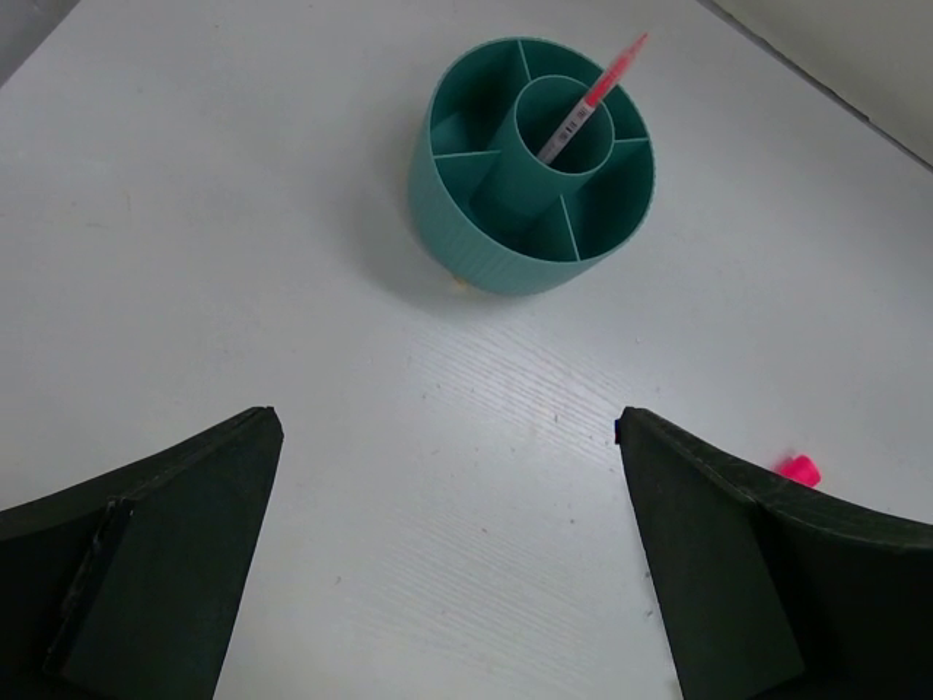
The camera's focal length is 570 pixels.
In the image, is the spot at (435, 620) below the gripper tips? yes
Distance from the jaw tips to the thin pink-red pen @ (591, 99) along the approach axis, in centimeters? 23.7
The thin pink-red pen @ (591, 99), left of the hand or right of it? right
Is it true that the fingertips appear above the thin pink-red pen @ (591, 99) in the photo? no
